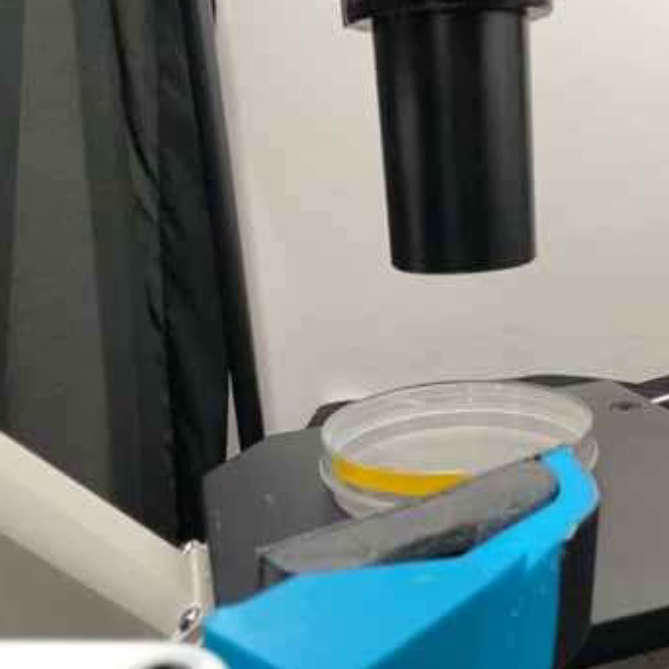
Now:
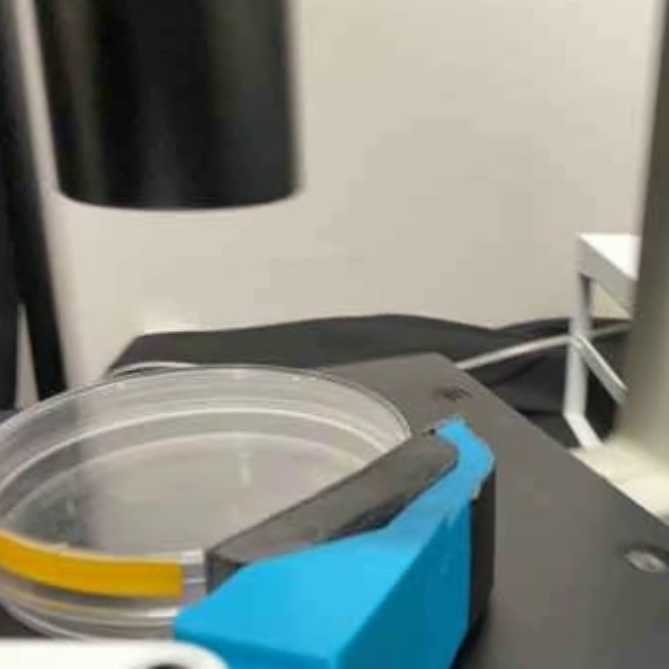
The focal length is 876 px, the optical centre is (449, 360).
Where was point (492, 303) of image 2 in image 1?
[640, 361]
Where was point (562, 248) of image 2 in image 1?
out of view
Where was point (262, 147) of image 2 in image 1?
[511, 230]
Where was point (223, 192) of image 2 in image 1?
[491, 258]
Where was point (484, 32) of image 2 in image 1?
[615, 118]
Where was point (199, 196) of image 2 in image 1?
[478, 261]
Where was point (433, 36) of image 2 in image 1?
[569, 126]
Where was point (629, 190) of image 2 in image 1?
out of view
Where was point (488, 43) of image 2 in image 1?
[619, 128]
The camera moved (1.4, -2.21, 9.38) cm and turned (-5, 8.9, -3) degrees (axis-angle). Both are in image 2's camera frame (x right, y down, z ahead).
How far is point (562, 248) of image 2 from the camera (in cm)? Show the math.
In image 1: out of view, so can't triangulate
Estimated depth ~ 99.4 cm
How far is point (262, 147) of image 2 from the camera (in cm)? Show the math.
In image 1: (511, 230)
Lens distortion: small
With the camera's turn undone = (511, 230) rotated by (5, -8.9, 3) degrees = (383, 150)
Shift in x = 383 - 262 = 121 px
Pixels from centre = 383 - 449 = -66 px
Depth = (focal length * move right - pixels from centre * move ahead) / shift = (876 * 1.4 - (-66) * 9.38) / 121 = (1226.4 - (-619.08)) / 121 = 1845.48 / 121 = 15.3 cm
